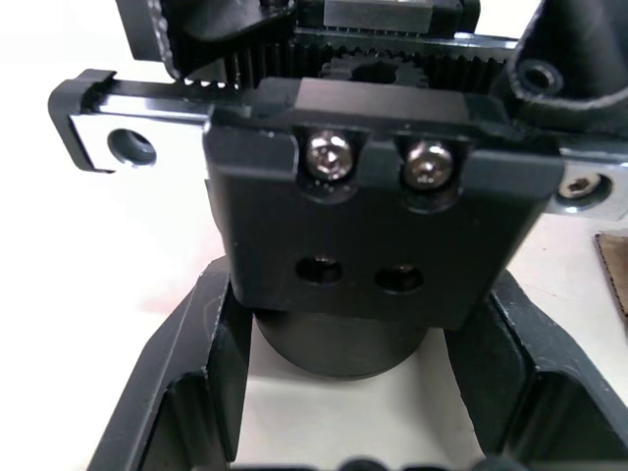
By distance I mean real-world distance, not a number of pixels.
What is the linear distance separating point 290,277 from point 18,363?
76mm

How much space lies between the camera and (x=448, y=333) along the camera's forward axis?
78mm

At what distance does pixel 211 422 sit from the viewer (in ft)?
0.205

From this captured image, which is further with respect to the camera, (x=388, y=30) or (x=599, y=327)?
(x=599, y=327)

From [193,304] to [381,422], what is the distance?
0.047 meters

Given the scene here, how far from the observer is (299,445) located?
0.080 m

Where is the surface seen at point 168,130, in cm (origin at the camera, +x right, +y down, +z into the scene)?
(-2.1, -1.5, 5.5)

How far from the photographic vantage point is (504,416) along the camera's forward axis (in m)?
0.062

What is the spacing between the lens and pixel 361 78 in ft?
0.196

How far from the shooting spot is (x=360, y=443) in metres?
0.080

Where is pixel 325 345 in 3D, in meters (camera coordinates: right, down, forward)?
(0.002, 0.021, 0.074)

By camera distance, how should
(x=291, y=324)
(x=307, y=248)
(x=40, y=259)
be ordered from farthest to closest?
(x=40, y=259) > (x=291, y=324) > (x=307, y=248)

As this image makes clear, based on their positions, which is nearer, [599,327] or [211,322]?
[211,322]

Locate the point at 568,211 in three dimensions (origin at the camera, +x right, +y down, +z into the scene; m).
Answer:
(0.037, -0.003, 0.055)

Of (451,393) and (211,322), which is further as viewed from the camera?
(451,393)

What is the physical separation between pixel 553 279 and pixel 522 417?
57 millimetres

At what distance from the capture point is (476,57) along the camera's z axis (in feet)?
0.207

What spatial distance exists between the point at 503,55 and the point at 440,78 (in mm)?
11

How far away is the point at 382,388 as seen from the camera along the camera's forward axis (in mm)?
86

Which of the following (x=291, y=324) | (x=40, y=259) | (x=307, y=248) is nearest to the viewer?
(x=307, y=248)

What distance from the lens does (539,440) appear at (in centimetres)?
6.0

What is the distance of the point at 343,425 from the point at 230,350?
0.107ft
